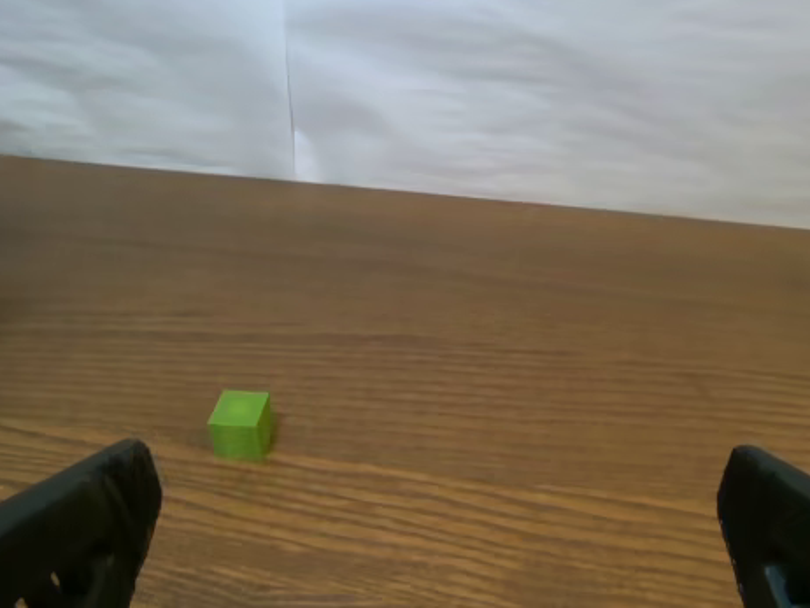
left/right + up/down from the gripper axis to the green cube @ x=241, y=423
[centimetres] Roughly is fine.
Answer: Left 11 centimetres, down 13 centimetres
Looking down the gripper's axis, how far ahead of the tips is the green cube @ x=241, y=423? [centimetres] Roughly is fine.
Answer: Approximately 16 centimetres
